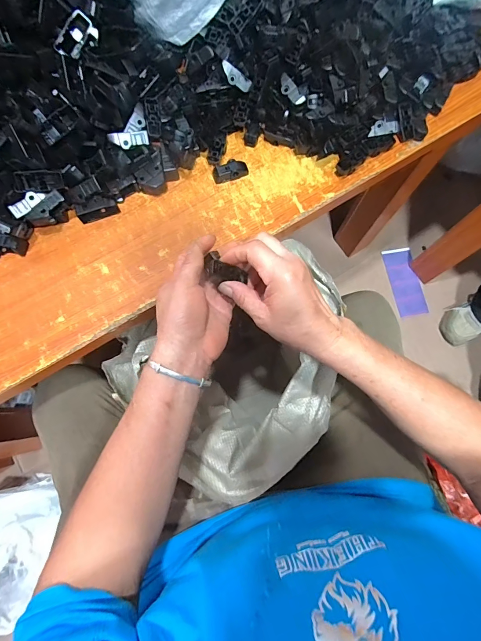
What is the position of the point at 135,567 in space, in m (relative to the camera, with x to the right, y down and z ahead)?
(-0.088, 0.207, 0.282)

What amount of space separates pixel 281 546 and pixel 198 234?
1.144 ft

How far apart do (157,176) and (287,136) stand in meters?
0.181

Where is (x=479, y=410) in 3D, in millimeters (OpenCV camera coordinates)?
(229, 86, 322)

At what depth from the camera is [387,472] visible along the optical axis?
441 mm

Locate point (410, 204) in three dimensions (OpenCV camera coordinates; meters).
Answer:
(0.552, -0.378, 1.093)

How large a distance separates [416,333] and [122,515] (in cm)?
98.1

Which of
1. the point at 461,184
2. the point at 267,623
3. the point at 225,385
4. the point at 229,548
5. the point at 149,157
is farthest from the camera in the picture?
the point at 461,184

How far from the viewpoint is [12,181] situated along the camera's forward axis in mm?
394

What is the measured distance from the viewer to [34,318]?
0.397 m

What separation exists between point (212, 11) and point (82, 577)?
0.622 m

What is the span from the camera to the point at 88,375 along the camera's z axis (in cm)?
50.8

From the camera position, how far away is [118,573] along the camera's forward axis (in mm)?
267

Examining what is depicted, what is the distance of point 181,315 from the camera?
304 millimetres

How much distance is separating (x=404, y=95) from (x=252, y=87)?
203 millimetres

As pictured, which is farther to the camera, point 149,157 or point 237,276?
point 149,157

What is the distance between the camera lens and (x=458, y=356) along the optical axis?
993 millimetres

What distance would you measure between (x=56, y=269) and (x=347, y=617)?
17.50 inches

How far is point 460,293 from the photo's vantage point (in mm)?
1038

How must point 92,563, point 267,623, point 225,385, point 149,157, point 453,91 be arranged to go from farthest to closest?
point 225,385, point 453,91, point 149,157, point 92,563, point 267,623

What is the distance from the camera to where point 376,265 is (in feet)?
3.440

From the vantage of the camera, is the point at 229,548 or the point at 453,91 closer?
the point at 229,548

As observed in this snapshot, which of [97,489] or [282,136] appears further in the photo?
[282,136]
